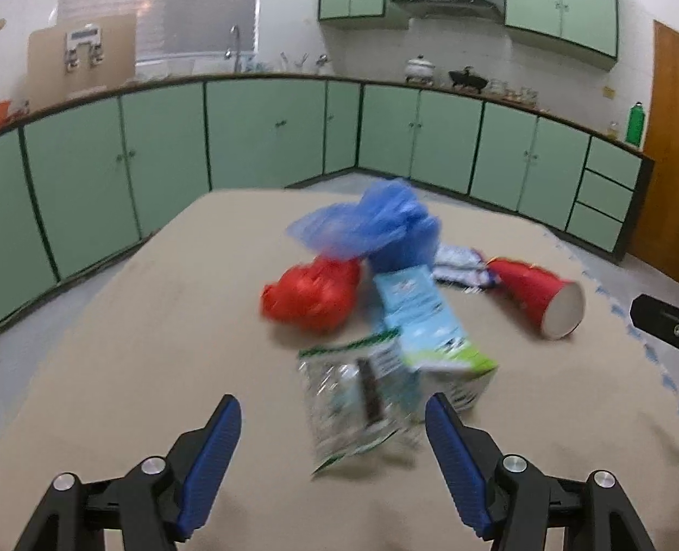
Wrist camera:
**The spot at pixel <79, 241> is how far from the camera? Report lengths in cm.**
Roughly 105.1 centimetres.

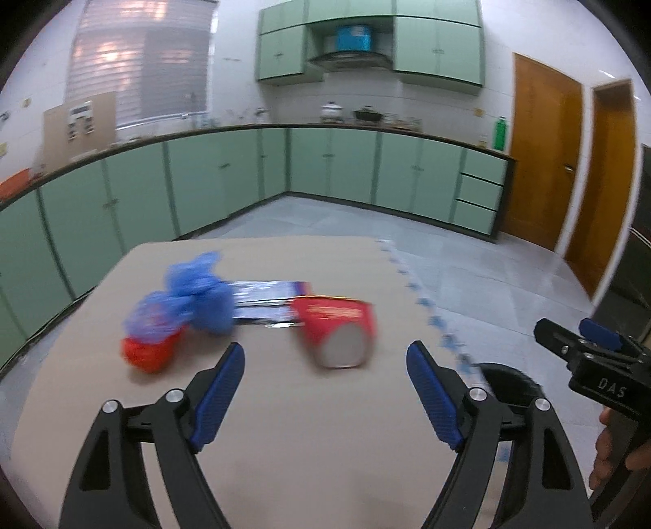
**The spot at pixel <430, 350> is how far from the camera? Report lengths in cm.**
Roughly 24.2 centimetres.

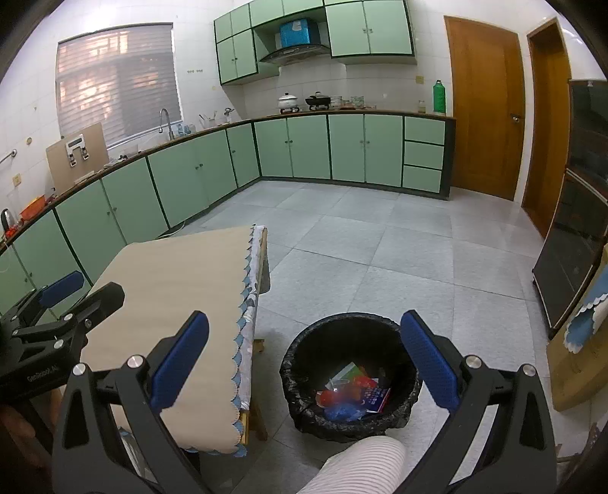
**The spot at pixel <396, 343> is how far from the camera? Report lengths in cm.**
Roughly 54.0 centimetres.

